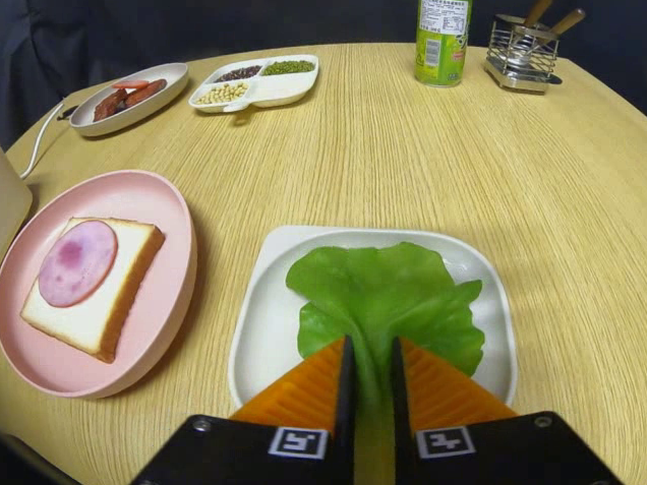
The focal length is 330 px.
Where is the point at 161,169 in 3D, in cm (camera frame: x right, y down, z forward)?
(-15.6, -7.3, 28.3)

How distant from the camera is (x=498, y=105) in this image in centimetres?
31.1

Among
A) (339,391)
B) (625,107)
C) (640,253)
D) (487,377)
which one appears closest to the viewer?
(339,391)

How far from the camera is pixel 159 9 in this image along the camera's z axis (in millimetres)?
509

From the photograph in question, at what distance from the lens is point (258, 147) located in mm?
287

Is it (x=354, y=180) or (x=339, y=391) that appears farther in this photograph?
(x=354, y=180)

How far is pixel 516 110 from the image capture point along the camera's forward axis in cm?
30.3

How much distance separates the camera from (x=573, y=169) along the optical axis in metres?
0.230

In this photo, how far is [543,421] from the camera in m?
0.061

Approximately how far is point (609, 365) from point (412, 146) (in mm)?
244

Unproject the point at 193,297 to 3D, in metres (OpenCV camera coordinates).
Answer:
(-0.079, 0.039, 0.189)

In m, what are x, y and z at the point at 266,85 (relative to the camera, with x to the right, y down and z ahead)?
(-0.075, -0.209, 0.352)

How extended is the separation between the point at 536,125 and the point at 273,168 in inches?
10.79

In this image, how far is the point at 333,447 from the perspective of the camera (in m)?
0.070

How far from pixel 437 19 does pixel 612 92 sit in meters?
0.361

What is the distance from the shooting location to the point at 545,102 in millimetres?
315

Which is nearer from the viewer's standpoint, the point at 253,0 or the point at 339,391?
the point at 339,391

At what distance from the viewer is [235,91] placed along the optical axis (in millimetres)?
361

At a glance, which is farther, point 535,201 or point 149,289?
point 535,201

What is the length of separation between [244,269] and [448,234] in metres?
0.129

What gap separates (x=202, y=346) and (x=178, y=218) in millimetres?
98

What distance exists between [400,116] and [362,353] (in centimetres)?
26.7

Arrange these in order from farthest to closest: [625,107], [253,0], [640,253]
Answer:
[253,0] → [625,107] → [640,253]
